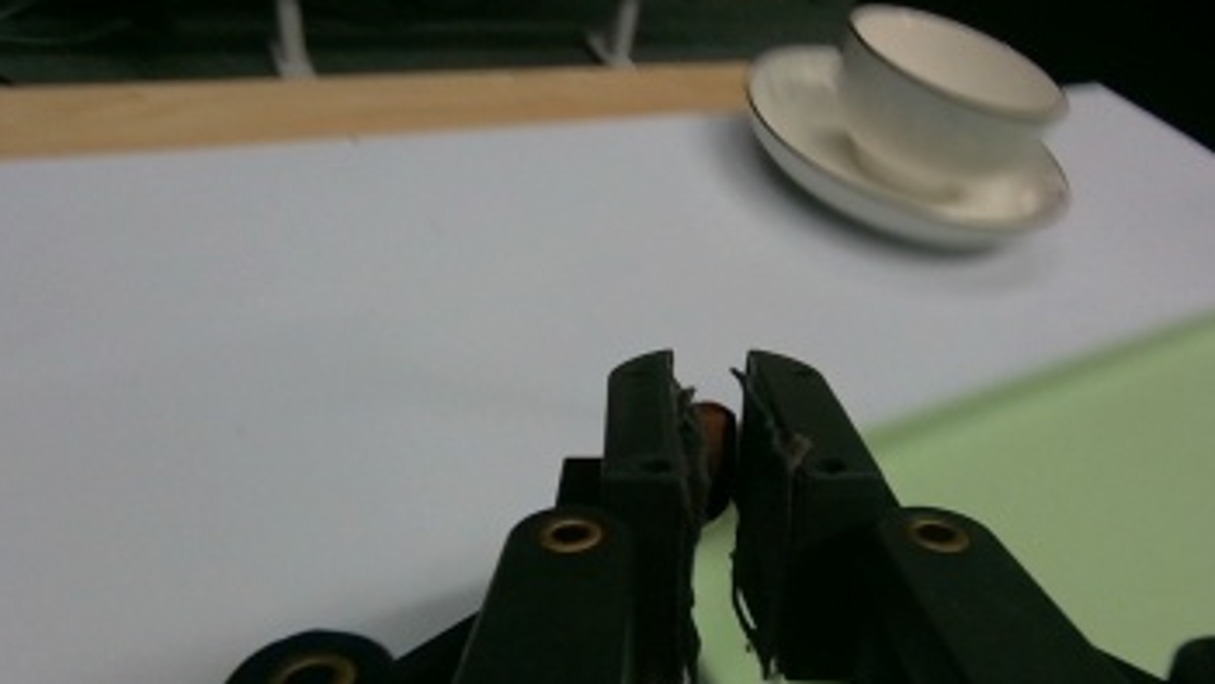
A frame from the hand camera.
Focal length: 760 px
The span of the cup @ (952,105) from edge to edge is 9.9 centimeters.
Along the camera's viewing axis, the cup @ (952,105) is 34.2 centimeters out.
